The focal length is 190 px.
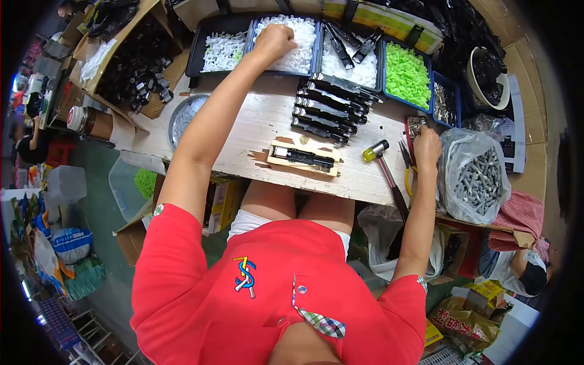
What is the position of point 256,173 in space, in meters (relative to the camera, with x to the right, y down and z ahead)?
(-0.060, -0.006, 0.381)

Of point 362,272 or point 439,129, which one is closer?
point 439,129

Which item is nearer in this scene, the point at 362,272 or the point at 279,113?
the point at 279,113

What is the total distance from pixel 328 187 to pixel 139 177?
122.5cm

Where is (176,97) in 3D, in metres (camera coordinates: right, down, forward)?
(-0.279, -0.200, 0.386)

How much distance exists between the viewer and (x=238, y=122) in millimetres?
389

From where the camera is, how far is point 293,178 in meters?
0.381

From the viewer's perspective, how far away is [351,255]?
1019 mm

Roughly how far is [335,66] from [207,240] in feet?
3.337

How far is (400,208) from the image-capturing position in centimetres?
36.6

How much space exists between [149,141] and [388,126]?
0.588 m

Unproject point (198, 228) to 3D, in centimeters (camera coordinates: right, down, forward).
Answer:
(-9.7, 5.7, 18.7)

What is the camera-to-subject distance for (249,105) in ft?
1.268

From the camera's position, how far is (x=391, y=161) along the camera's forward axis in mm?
382

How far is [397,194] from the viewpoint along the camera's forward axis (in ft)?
1.200

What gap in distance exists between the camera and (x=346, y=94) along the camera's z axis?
29.9 cm

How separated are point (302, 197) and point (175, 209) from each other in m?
0.454

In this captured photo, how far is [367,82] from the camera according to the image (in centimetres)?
33.3

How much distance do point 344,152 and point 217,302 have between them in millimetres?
350

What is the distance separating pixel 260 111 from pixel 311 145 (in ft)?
0.435
